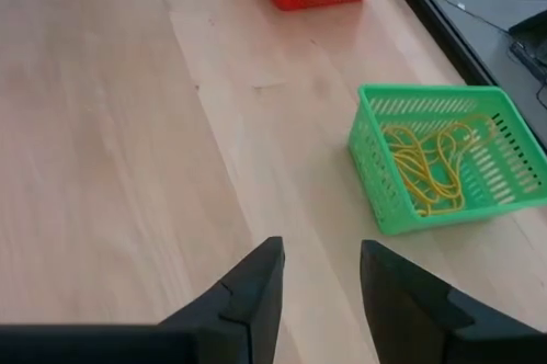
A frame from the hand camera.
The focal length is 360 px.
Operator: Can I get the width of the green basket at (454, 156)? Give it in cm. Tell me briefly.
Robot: The real-world width of the green basket at (454, 156) is close to 15.1 cm.
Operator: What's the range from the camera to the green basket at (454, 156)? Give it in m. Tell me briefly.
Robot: The green basket at (454, 156) appears at a camera distance of 0.334 m.
